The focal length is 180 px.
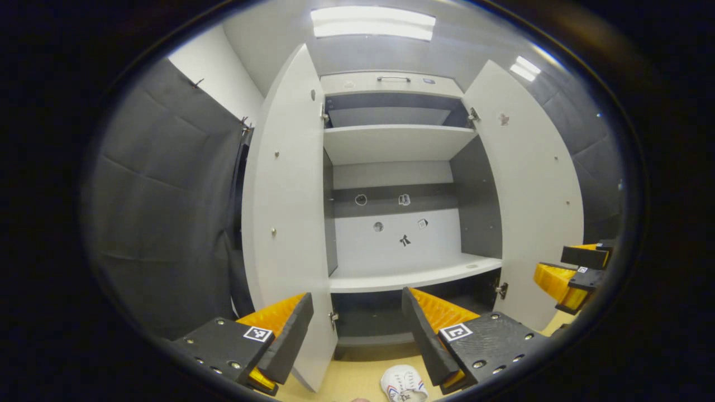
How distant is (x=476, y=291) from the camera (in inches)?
18.18

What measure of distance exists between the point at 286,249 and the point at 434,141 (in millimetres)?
586

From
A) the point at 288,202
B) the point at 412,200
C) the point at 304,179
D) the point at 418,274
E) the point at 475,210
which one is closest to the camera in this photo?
the point at 288,202

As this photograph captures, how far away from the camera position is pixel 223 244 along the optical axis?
672 millimetres

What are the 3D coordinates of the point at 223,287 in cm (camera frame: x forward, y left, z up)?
(58.4, 64.2, -46.2)

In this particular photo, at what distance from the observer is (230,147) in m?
0.883

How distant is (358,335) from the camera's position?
1.243 feet

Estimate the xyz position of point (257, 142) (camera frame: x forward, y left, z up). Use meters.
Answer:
(0.159, 0.106, 0.074)

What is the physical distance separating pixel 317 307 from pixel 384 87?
0.792 metres

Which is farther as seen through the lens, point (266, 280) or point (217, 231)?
point (217, 231)

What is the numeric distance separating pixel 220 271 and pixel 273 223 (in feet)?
2.614

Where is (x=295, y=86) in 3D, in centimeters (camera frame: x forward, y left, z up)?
(24.8, 11.4, 24.4)

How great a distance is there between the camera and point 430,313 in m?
0.093

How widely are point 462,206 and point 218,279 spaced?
1.148 meters

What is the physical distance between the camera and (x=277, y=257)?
0.175 metres

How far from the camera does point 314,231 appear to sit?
1.063ft

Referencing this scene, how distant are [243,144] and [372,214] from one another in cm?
93.6

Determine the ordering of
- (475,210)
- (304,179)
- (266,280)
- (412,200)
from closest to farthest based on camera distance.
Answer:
(266,280) → (304,179) → (475,210) → (412,200)

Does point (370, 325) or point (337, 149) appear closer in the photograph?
point (370, 325)

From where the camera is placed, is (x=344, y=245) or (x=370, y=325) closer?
(x=370, y=325)

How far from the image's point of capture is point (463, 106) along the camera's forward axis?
0.519m

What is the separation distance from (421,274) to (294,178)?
39.5 cm

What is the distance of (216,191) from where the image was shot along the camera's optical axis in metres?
0.764
